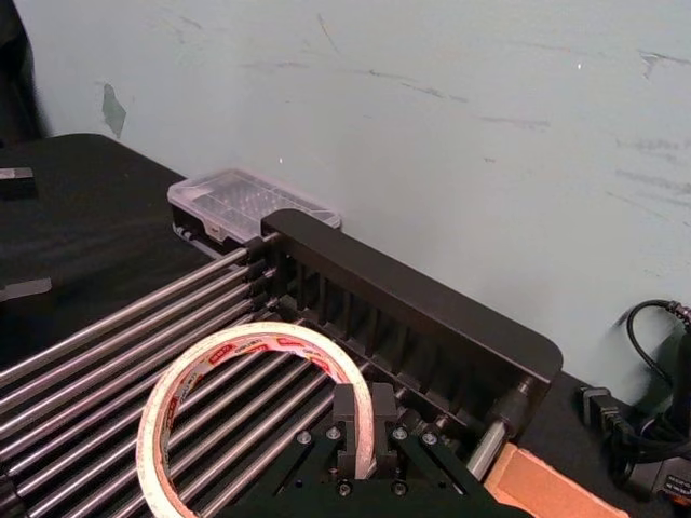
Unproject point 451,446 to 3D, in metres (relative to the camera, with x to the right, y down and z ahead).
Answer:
(0.065, 0.113, 0.265)

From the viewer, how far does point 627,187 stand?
24.5cm

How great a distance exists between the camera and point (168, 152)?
57.0 cm

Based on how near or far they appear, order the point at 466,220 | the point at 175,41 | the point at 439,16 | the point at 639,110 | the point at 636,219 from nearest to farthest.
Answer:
the point at 639,110, the point at 636,219, the point at 439,16, the point at 466,220, the point at 175,41

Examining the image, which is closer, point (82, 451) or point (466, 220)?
point (82, 451)

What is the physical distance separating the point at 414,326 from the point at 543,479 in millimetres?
105

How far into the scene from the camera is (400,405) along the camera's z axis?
0.279m

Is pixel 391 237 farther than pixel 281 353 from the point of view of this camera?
Yes

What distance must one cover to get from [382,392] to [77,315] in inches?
11.51

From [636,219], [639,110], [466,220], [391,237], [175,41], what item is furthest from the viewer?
[175,41]

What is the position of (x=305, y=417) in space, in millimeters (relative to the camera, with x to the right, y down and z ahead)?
(-27, 96, 267)

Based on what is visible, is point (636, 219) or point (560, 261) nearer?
point (636, 219)

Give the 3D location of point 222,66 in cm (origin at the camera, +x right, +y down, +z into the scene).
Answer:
(-12.8, -20.3, 43.0)

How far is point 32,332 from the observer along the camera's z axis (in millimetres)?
327

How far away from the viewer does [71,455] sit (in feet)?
0.775

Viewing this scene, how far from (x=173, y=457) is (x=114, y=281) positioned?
20.1cm

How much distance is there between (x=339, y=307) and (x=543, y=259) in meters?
0.148

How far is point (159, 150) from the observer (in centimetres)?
58.4

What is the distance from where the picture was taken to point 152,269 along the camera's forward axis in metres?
0.398

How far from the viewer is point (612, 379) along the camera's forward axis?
30.3 cm

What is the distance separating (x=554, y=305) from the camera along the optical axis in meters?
0.309

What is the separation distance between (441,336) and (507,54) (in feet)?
0.573

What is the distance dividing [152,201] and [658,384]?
20.38 inches
